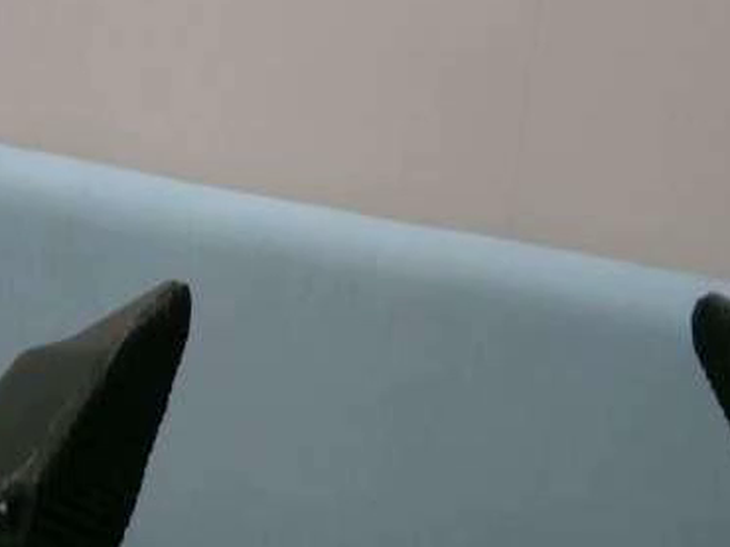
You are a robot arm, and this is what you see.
The depth of the light blue backrest at (415, 431) is 40.0 centimetres.
From where the picture was taken, the point at (703, 212) is about 45.1 centimetres away.
Seen from the camera, the point at (212, 182) lies at a depth of 50.6 centimetres.
The distance from the camera to the point at (241, 103) is 49.6 centimetres.
The Euclidean distance from the light blue backrest at (415, 431) to the point at (596, 103) measures 22.0 centimetres.
From where the picture was taken, the point at (525, 297) is about 38.6 centimetres away.
